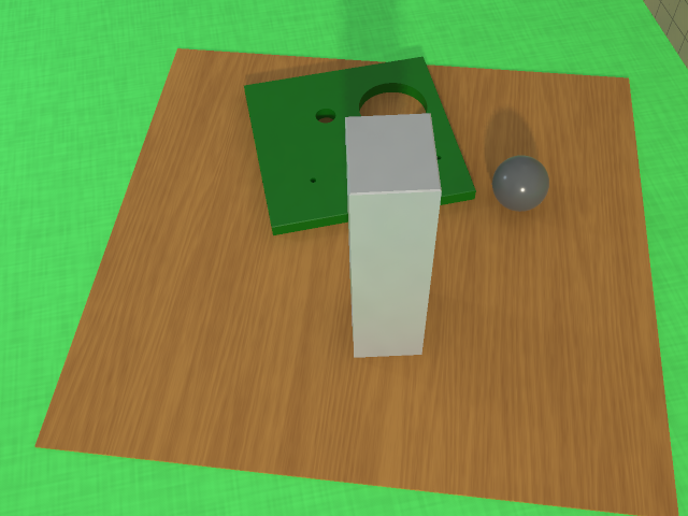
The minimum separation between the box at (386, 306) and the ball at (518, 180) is 0.09 meters.
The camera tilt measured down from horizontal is 55 degrees.
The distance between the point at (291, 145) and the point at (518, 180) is 0.17 meters.
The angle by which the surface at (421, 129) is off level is 0 degrees.
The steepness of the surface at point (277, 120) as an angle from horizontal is 0 degrees.
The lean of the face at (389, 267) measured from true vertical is 0 degrees.
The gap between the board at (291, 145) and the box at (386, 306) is 0.06 meters.
